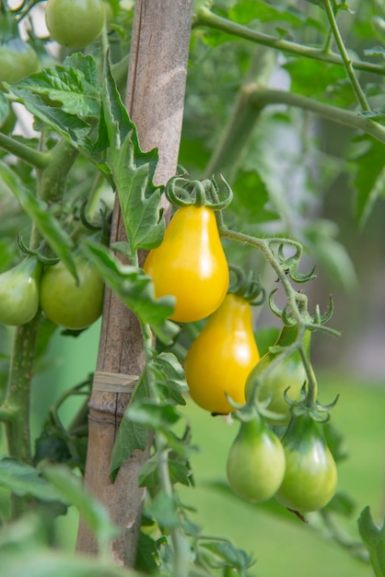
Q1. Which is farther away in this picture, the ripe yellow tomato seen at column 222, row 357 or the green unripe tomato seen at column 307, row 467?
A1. ripe yellow tomato

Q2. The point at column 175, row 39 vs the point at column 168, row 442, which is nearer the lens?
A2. point at column 168, row 442

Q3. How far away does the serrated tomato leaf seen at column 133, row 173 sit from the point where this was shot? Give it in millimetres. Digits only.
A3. 418

